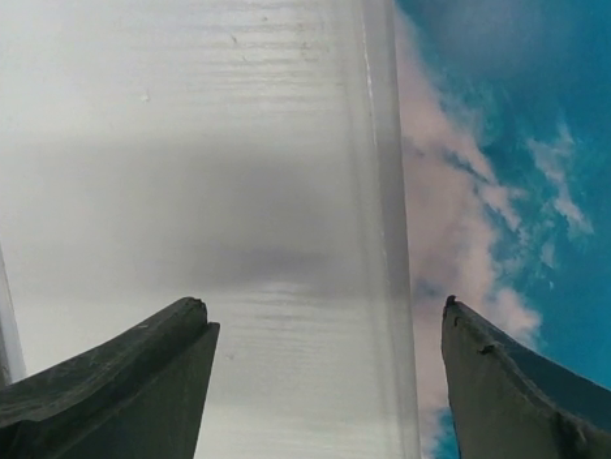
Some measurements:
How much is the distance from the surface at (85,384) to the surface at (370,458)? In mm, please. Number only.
134
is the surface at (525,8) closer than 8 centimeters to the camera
No.
